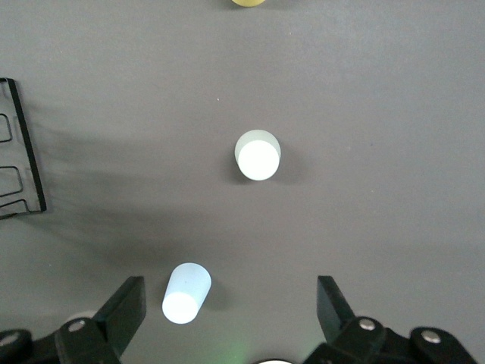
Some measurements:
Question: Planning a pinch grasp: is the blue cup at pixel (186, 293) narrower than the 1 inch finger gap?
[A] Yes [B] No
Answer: [B] No

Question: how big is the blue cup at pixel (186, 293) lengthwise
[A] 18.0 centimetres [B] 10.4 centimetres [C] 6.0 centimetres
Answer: [B] 10.4 centimetres

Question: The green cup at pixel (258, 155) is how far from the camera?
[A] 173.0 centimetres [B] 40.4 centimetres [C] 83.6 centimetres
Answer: [B] 40.4 centimetres

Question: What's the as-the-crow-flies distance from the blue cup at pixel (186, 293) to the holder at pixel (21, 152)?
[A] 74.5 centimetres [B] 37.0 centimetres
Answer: [B] 37.0 centimetres

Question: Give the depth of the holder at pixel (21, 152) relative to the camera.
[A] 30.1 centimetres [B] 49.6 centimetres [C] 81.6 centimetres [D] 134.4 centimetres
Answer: [B] 49.6 centimetres

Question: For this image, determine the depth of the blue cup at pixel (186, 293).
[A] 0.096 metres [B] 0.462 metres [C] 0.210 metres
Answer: [B] 0.462 metres

